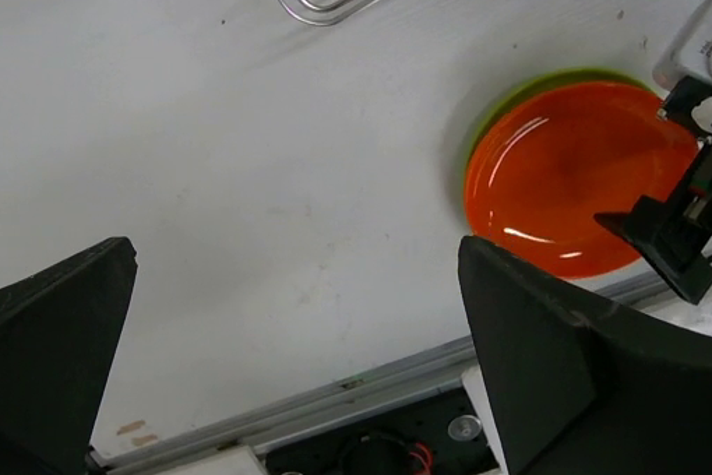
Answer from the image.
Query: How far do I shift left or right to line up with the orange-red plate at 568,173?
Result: 19.1cm right
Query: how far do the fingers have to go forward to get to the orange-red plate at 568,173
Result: 17.4cm
